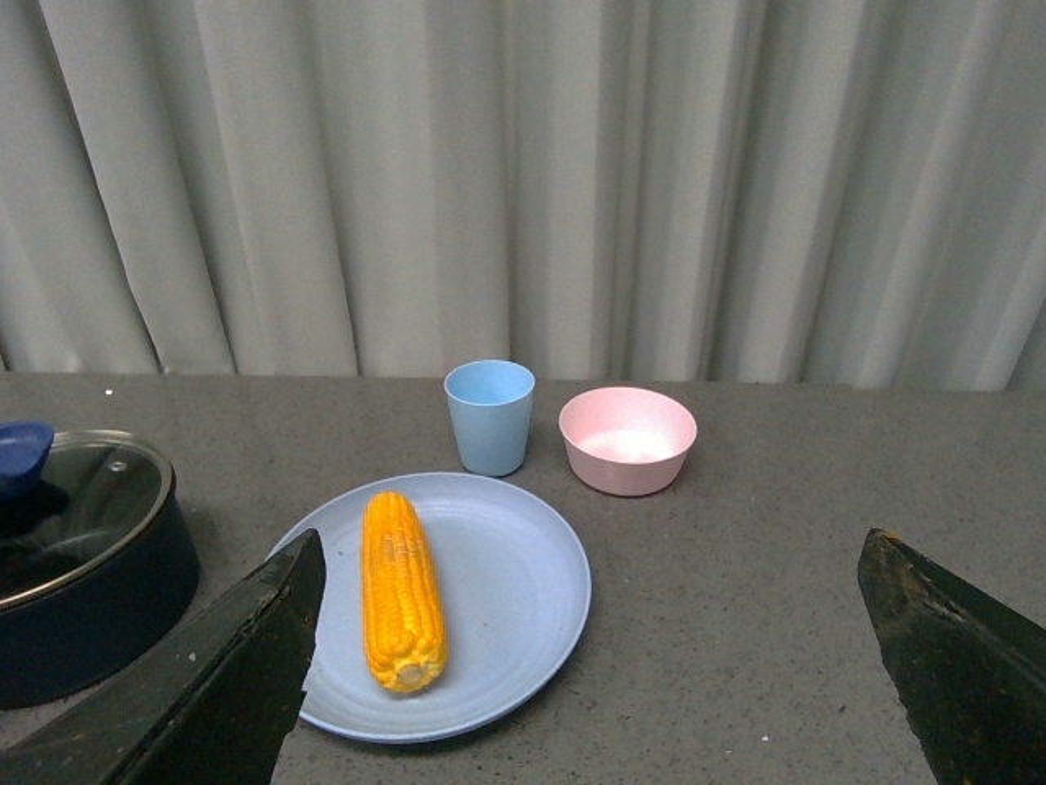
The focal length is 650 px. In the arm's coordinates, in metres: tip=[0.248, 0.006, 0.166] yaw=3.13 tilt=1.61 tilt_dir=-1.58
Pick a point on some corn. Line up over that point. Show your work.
Corn: at (401, 591)
Spot straight below the gripper: below the picture
Gap right in the picture ≈ -0.089 m
Gap up in the picture ≈ 0.217 m
Picture right, in the arm's axes = (cos(yaw), sin(yaw)) = (cos(3.13), sin(3.13)) = (-1.000, 0.012)
Picture up, in the arm's axes = (-sin(yaw), cos(yaw)) = (-0.012, -1.000)
Move = gap right * picture right + gap up * picture up = -0.089 * (-1.000, 0.012) + 0.217 * (-0.012, -1.000) = (0.086, -0.218) m
New position = tip + move = (0.248, 0.006) + (0.086, -0.218) = (0.334, -0.212) m
Length of the move = sqrt(0.086^2 + (-0.218)^2) = 0.234 m
Lined up to begin with (within 0.02 m)? 0.234 >= 0.02, so no
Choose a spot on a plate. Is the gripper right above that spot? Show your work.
Plate: at (509, 591)
Spot straight below the gripper: below the picture
Gap right in the picture ≈ -0.026 m
Gap up in the picture ≈ 0.261 m
Picture right, in the arm's axes = (cos(yaw), sin(yaw)) = (cos(3.13), sin(3.13)) = (-1.000, 0.012)
Picture up, in the arm's axes = (-sin(yaw), cos(yaw)) = (-0.012, -1.000)
Move = gap right * picture right + gap up * picture up = -0.026 * (-1.000, 0.012) + 0.261 * (-0.012, -1.000) = (0.023, -0.261) m
New position = tip + move = (0.248, 0.006) + (0.023, -0.261) = (0.271, -0.255) m
Length of the move = sqrt(0.023^2 + (-0.261)^2) = 0.262 m
Lined up (within 0.02 m)? 0.262 >= 0.02, so no
